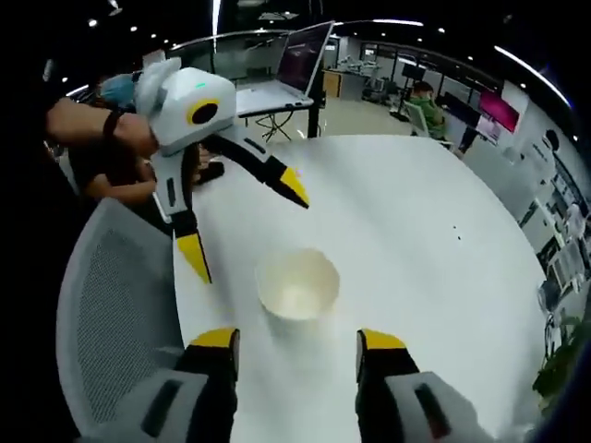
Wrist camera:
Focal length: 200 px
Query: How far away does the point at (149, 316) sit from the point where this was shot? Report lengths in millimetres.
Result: Estimated at 213 mm.
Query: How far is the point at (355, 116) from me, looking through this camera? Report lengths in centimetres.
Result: I'd estimate 281.7 cm.
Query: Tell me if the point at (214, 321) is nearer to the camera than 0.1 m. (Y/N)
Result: N.
